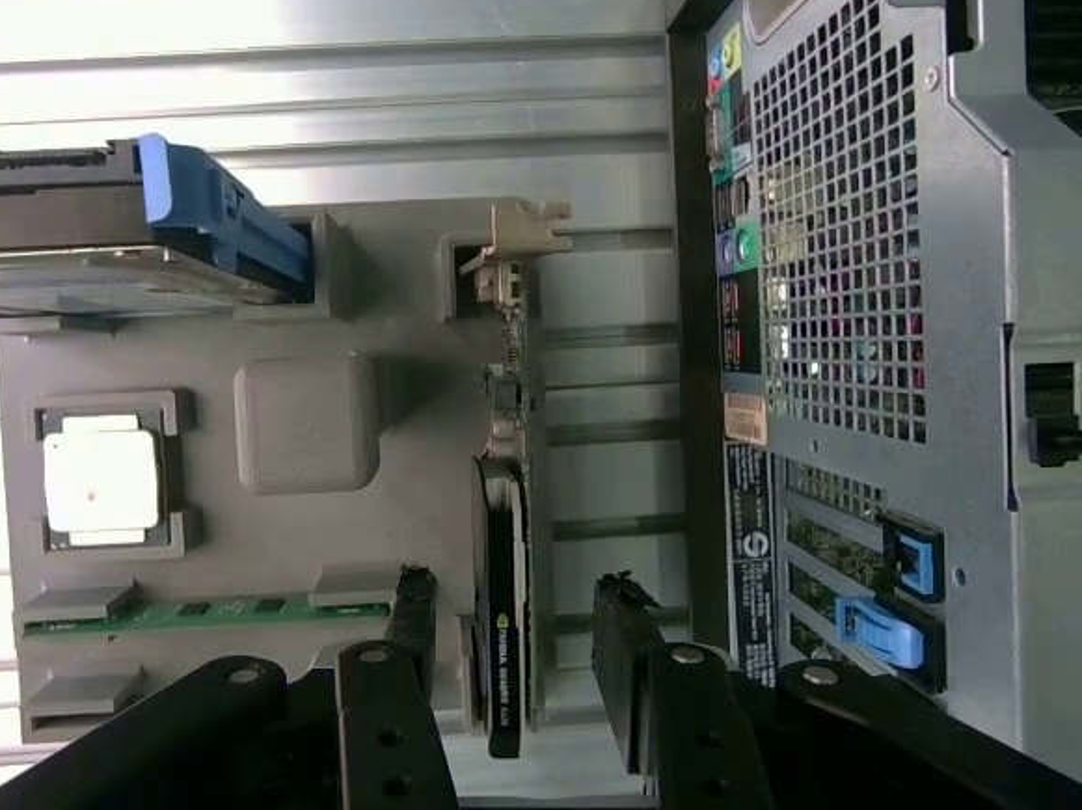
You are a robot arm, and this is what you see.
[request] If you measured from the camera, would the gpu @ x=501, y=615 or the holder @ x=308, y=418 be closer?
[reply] The holder
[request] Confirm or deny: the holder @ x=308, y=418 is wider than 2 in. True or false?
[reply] False
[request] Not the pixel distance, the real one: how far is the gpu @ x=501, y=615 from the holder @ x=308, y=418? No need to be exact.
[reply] 10 cm
